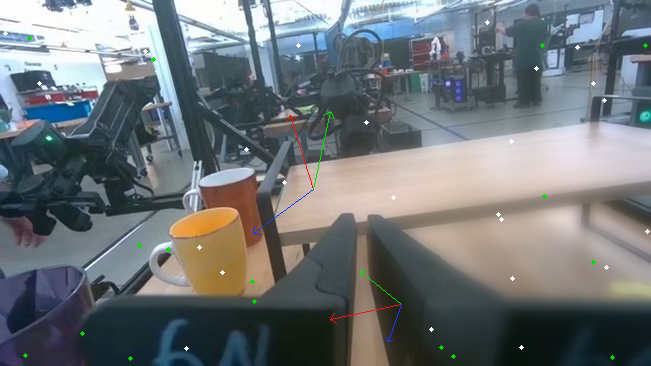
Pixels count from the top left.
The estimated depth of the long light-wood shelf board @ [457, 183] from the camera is 29 cm.
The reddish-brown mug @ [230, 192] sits 51 cm from the camera.
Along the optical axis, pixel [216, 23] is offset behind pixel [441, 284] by 364 cm.
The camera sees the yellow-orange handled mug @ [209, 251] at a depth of 38 cm.
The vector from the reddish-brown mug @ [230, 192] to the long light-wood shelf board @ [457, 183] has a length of 34 cm.
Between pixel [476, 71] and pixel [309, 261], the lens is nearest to pixel [309, 261].
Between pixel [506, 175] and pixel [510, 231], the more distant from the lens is pixel [510, 231].
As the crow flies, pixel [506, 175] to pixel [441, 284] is 27 cm.
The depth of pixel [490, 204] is 25 cm.
